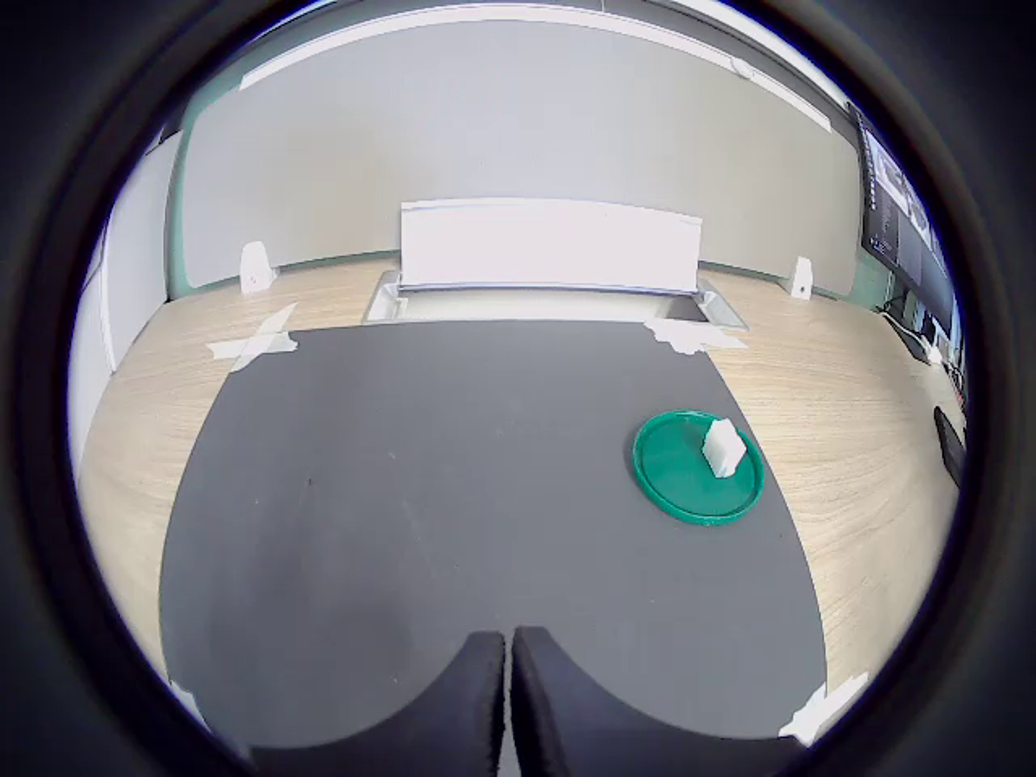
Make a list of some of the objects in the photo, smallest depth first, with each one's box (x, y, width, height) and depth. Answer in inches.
- black mat: [160, 322, 666, 426], 8.6 in
- white block: [703, 419, 43, 59], 9.1 in
- green plate: [633, 410, 131, 114], 9.7 in
- white tape: [207, 303, 91, 69], 13.4 in
- white tape: [644, 319, 102, 36], 14.1 in
- white block: [240, 241, 37, 54], 16.3 in
- white block: [782, 257, 31, 42], 18.1 in

